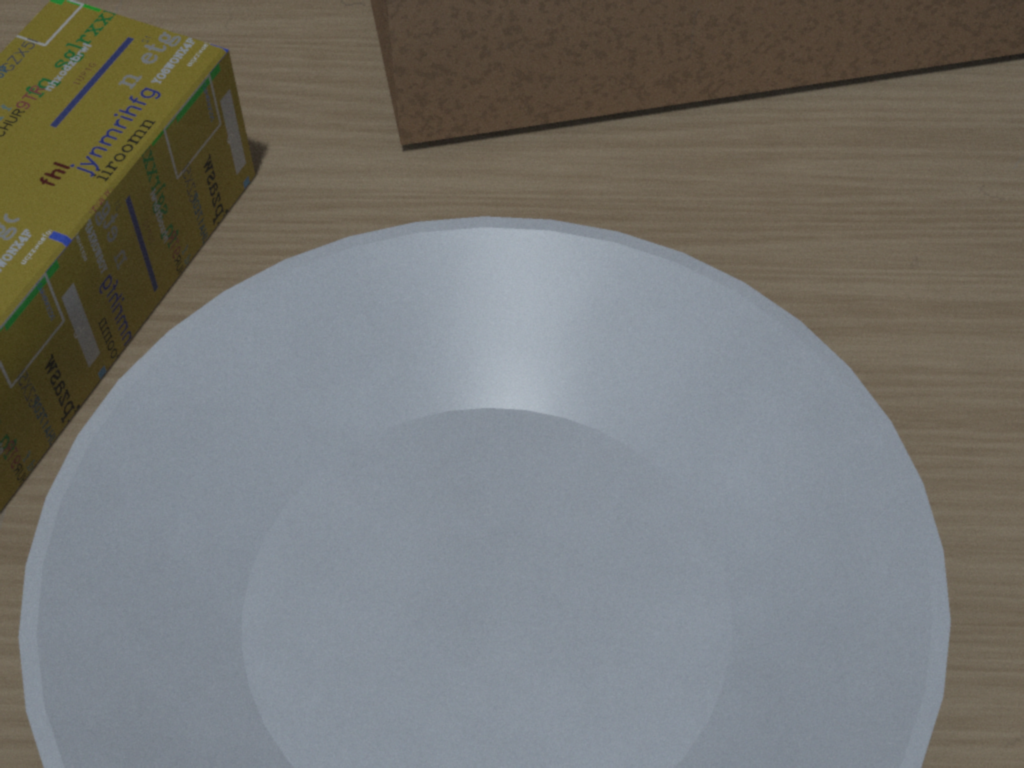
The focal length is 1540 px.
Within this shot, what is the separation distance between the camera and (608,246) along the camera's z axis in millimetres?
314

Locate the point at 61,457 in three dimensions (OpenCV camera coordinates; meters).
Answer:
(-0.091, 0.015, 0.312)

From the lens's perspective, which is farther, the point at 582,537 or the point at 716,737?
the point at 582,537

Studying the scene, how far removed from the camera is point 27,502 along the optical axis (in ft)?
1.003

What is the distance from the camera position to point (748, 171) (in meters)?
0.356

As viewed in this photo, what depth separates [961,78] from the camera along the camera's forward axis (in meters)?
0.373

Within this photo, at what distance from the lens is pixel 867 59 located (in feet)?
1.200

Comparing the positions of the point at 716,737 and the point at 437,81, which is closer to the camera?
the point at 716,737

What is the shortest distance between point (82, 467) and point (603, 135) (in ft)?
0.486

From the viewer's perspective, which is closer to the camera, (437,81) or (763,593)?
(763,593)

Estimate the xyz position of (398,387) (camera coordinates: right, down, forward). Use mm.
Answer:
(-23, 1, 312)

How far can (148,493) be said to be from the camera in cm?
28.9

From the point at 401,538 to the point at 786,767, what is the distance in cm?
8.4

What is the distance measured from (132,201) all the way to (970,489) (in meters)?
0.176

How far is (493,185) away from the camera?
1.164 feet

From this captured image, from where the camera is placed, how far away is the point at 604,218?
0.348 meters

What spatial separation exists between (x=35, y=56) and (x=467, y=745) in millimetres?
170

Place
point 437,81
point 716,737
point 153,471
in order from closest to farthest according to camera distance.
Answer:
point 716,737 → point 153,471 → point 437,81

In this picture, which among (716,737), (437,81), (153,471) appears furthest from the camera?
(437,81)

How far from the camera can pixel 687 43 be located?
35.0 centimetres

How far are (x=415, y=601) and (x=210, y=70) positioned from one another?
0.394 feet

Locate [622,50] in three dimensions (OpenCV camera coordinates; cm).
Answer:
(2.5, -7.5, 34.8)

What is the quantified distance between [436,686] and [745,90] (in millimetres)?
167
